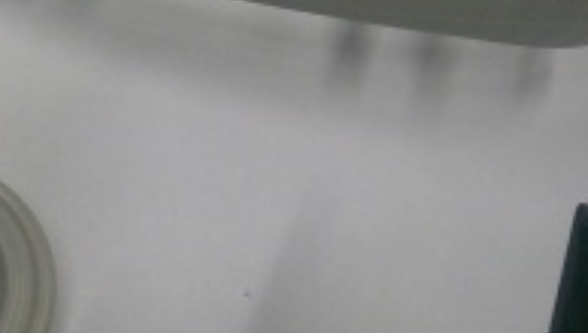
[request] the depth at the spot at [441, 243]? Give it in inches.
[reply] 7.2
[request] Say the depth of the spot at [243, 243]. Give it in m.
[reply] 0.165
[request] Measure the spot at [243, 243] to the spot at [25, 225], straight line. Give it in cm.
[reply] 5.3
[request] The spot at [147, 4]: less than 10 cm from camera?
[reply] nope
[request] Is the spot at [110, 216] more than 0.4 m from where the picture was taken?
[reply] nope
